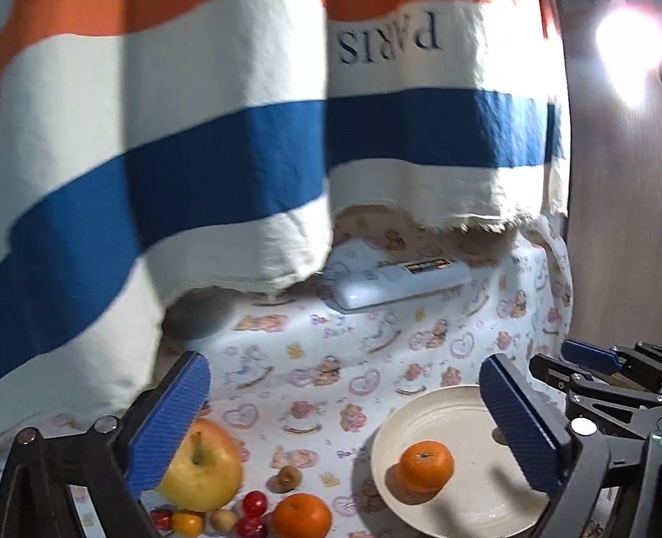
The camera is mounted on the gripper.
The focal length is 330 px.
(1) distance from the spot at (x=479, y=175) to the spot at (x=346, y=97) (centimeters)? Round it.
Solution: 14 cm.
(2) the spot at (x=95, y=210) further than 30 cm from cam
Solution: No.
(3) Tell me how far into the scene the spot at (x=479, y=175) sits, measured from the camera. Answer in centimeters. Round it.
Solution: 24 cm.
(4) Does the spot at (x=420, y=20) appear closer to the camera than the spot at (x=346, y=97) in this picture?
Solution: Yes.
